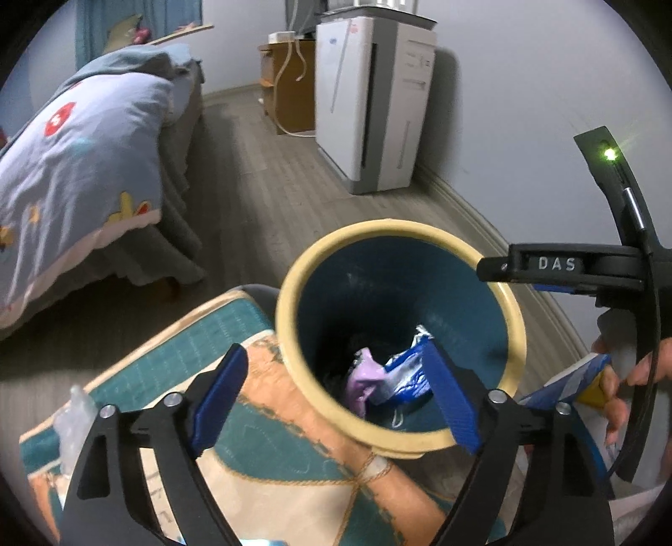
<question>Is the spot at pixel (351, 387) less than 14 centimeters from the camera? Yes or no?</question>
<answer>No</answer>
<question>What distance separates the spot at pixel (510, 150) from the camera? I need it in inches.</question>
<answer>19.0</answer>
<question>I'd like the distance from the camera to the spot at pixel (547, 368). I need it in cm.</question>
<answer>44.2</answer>
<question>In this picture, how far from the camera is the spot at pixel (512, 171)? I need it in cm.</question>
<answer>50.3</answer>
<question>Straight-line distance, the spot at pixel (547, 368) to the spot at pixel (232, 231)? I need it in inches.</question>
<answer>36.1</answer>
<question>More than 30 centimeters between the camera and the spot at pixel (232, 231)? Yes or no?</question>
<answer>Yes</answer>
